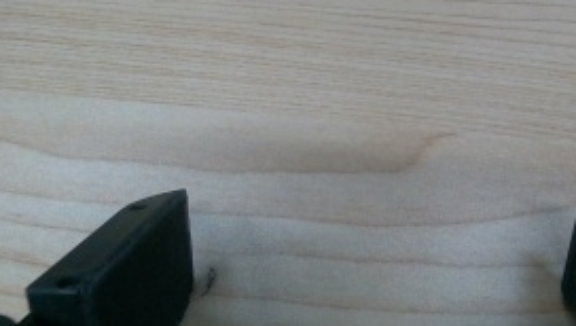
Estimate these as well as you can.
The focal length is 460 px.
**How far into the scene is pixel <79, 291>, counting from the camera? Reply in plain English.**
6.0 centimetres from the camera.

**Work out whether pixel <212, 305> or pixel <181, 94> is the more distant one. Reply in plain English.**
Pixel <181, 94> lies farther out.

**Distance, pixel <551, 153> to pixel <200, 193>? Reply in plain English.**
Close to 8.7 centimetres.

**depth from camera for pixel <136, 106>
Reply in plain English.**
Around 12.9 centimetres.

